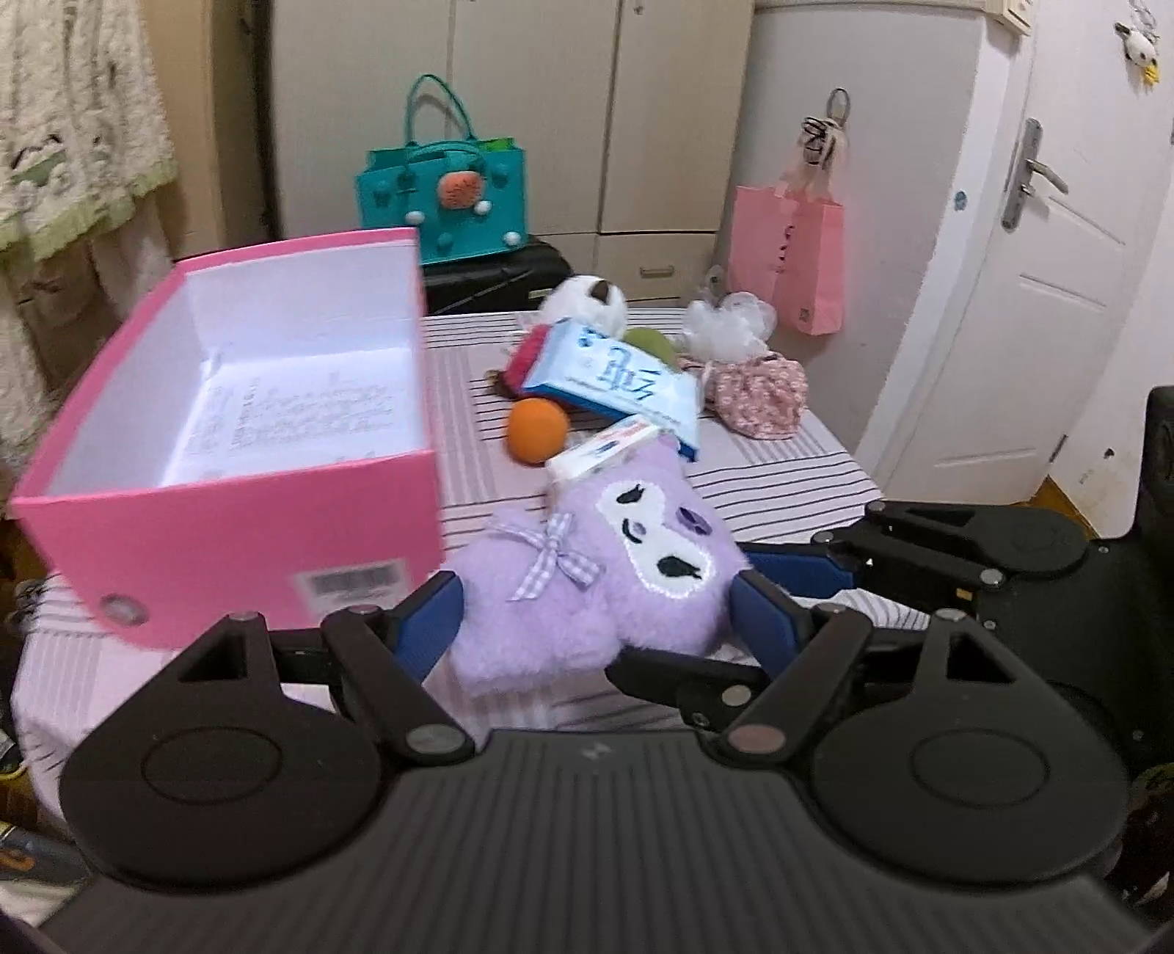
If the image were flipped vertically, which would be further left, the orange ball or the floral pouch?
the orange ball
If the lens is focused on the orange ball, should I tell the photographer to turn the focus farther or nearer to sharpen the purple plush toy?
nearer
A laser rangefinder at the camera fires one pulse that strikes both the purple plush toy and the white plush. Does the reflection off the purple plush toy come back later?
no
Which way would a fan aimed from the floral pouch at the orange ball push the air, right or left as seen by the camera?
left
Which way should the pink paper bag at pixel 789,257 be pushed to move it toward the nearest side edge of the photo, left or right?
right
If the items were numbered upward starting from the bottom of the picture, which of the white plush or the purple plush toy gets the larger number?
the white plush
